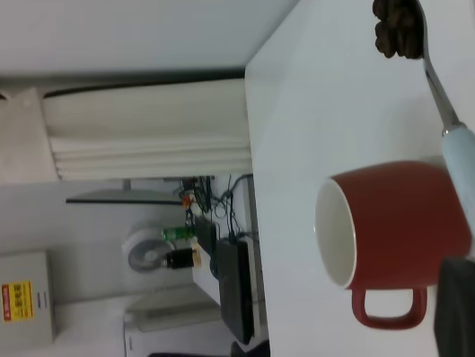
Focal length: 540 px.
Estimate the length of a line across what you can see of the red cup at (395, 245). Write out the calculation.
True size: about 12.4 cm
Edges: (376, 166), (415, 324)
Size in pixels = sqrt((415 - 376)^2 + (324 - 166)^2) = 163 px
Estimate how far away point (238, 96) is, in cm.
96.3
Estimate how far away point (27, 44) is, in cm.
78.3
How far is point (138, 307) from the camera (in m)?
2.865
